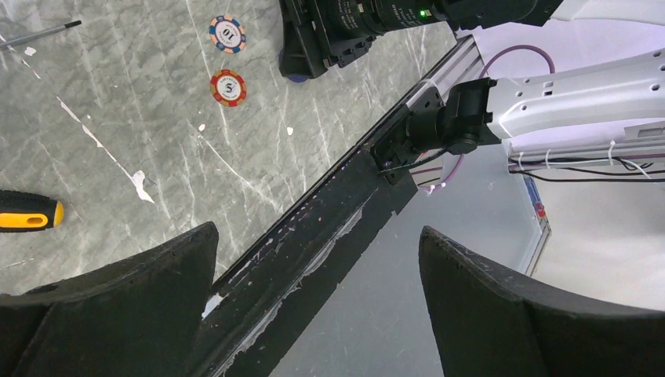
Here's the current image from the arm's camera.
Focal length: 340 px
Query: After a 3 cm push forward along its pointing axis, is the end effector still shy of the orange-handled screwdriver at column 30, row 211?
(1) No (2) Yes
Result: (2)
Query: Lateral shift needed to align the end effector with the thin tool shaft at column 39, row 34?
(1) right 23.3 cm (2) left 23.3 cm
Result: (2)
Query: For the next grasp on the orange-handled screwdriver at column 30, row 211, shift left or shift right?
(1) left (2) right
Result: (1)
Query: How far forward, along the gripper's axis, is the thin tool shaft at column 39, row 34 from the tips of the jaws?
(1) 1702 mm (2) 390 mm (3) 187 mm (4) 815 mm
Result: (3)
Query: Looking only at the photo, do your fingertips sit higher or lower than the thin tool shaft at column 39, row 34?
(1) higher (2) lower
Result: (2)
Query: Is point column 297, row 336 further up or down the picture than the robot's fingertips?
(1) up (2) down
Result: (2)
